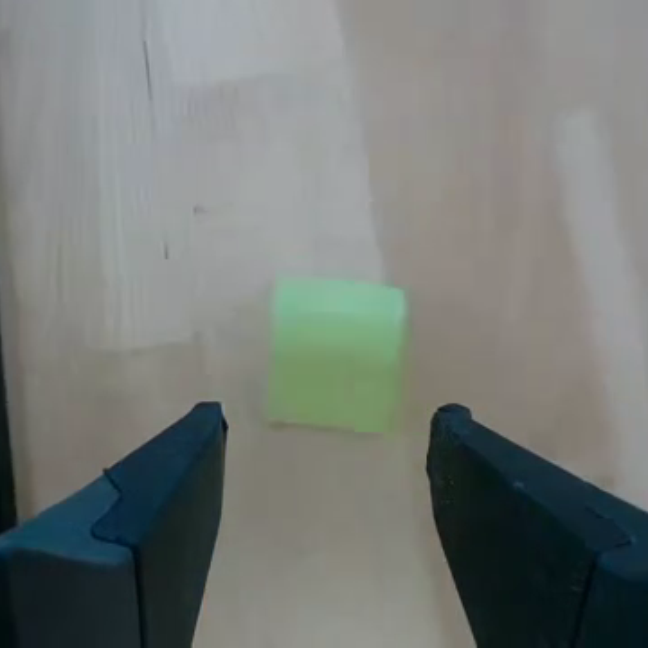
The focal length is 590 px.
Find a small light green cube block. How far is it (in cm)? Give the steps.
Position in the image: (335, 353)
Edges: (331, 427), (341, 282)
Size in pixels = sqrt((341 - 331)^2 + (427 - 282)^2) = 145 px
Physical size: about 3.6 cm
Depth = focal length * physical size / size in pixels = 590 * 3.6 / 145 = 14.6 cm
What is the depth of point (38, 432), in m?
0.15
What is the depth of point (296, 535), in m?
0.14
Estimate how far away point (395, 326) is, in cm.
14.4
